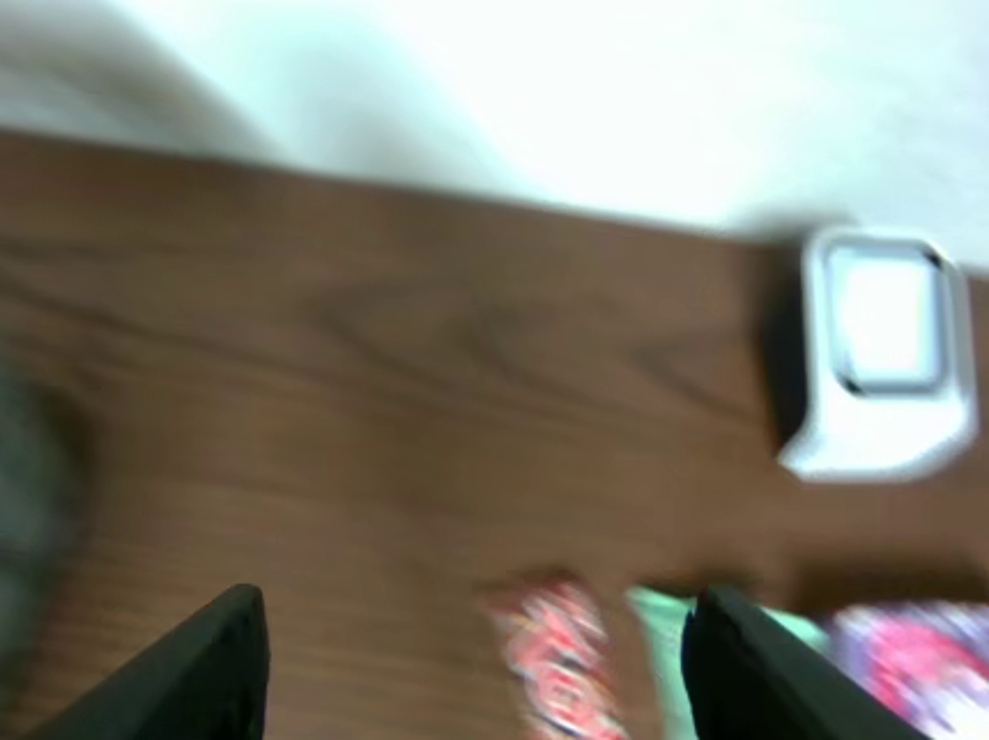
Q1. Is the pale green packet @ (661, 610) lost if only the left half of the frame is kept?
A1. yes

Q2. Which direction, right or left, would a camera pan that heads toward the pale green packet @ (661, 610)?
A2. right

